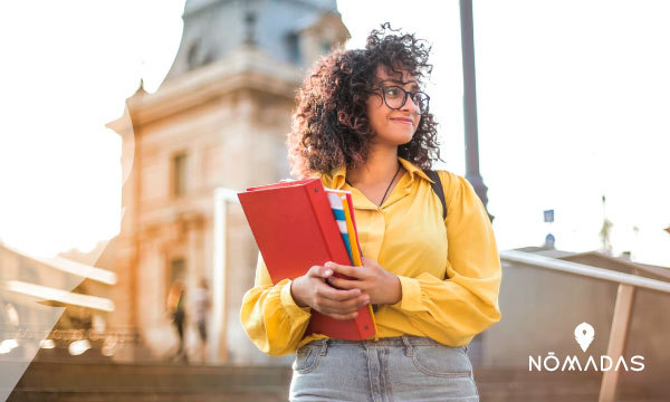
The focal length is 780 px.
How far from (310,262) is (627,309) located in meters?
2.31

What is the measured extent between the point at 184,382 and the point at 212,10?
2379 cm

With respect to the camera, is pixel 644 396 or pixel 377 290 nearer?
pixel 377 290

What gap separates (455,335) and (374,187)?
0.50 m

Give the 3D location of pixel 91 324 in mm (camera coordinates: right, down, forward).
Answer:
(-3443, 1741, 11055)

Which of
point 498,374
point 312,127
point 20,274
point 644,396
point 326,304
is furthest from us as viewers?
point 498,374

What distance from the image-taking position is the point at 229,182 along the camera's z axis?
76.0ft

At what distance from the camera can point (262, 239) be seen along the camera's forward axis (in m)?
2.10

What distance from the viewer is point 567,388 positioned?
20.4 feet

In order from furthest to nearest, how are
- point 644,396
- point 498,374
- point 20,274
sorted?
point 498,374 > point 644,396 > point 20,274

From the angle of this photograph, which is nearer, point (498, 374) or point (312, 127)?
point (312, 127)

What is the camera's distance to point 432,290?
202cm

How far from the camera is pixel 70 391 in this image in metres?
5.55

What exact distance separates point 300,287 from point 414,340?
13.2 inches

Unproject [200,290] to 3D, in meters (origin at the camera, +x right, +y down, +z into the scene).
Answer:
(-2.35, 1.57, 13.66)

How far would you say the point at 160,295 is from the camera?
2598cm

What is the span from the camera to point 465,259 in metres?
2.13

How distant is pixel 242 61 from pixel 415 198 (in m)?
22.7

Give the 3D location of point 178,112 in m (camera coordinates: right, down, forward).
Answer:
(-5.09, -2.88, 25.44)

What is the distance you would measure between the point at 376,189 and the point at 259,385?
508 cm

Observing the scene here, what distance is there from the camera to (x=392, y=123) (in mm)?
2250

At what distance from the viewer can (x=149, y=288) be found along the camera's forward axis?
26.2m
